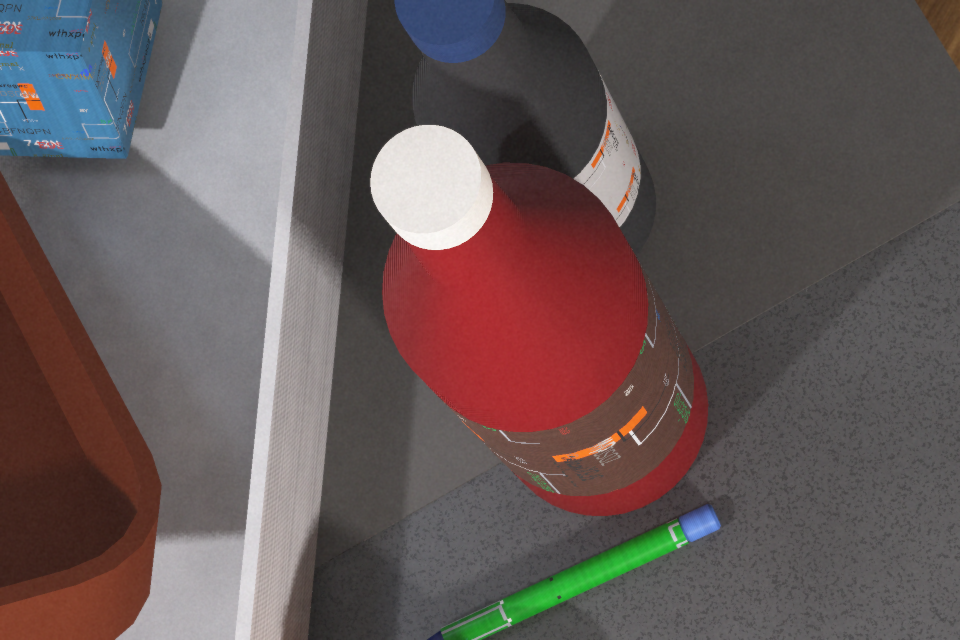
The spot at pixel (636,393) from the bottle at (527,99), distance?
3.9 inches
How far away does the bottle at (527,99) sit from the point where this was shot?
38.3 inches
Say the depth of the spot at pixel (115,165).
46.3 inches
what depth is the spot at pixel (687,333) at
44.2 inches
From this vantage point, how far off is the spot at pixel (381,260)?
45.3 inches
